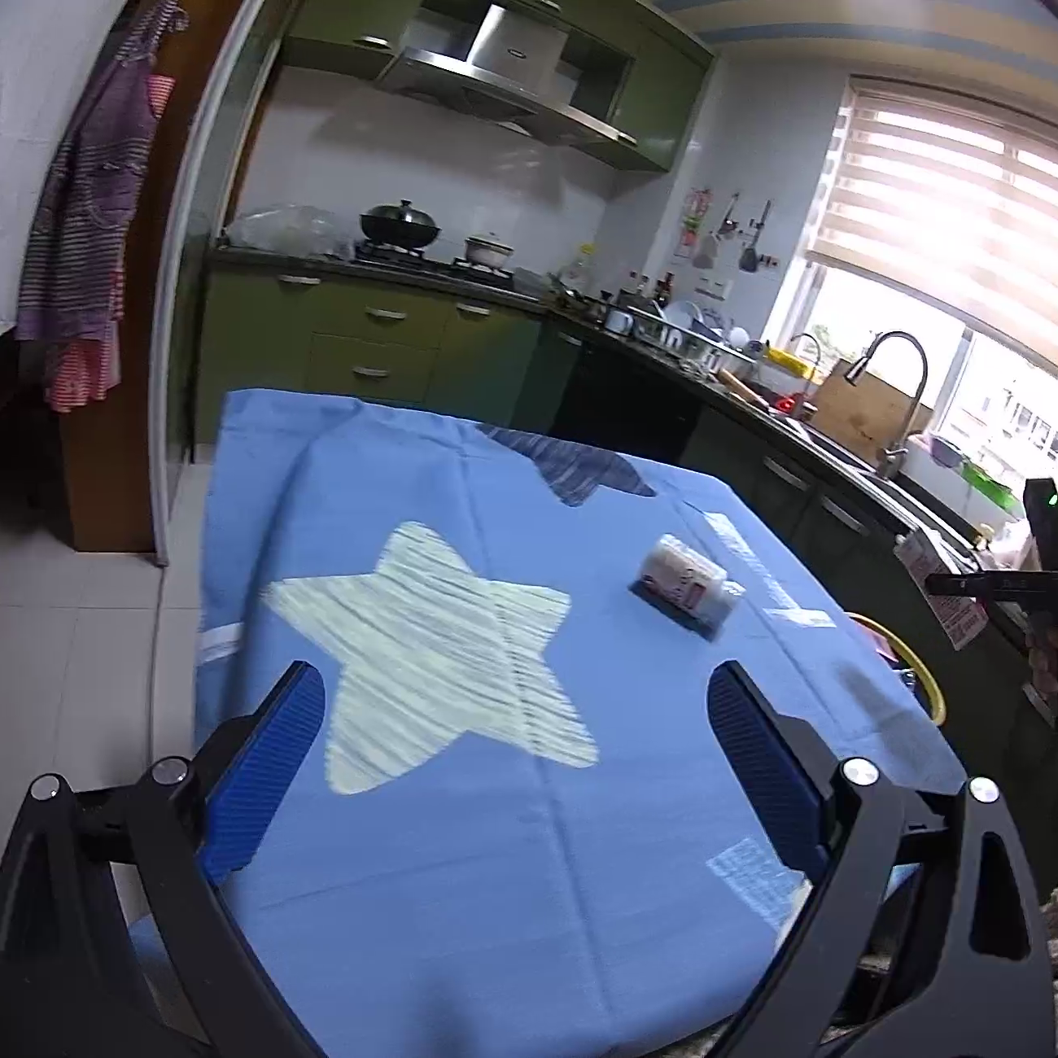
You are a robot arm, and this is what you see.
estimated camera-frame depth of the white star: 0.28 m.
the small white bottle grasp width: 0.05 m.
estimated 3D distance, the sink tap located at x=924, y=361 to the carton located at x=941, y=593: 1.14 m.
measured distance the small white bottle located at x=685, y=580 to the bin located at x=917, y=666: 0.54 m.
